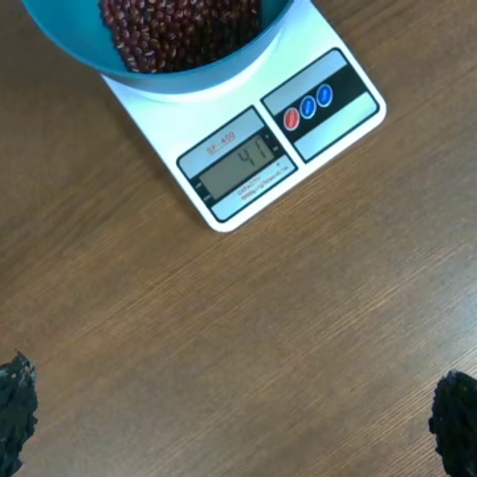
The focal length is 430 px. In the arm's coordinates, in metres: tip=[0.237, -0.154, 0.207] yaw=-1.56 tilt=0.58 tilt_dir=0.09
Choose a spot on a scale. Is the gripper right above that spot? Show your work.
Scale: pixel (245, 134)
Where the gripper would land: (255, 321)
Gap right in the picture ~ -0.008 m
Gap up in the picture ~ 0.131 m
Picture right, in the arm's axes = (cos(yaw), sin(yaw)) = (cos(-1.56), sin(-1.56)) = (0.011, -1.000)
Picture up, in the arm's axes = (-sin(yaw), cos(yaw)) = (1.000, 0.011)
Move = gap right * picture right + gap up * picture up = -0.008 * (0.011, -1.000) + 0.131 * (1.000, 0.011) = (0.131, 0.009) m
New position = tip + move = (0.237, -0.154) + (0.131, 0.009) = (0.368, -0.145) m
Distance to move = sqrt(0.131**2 + 0.009**2) = 0.131 m
Lined up (within 0.02 m)? 0.131 >= 0.02, so no
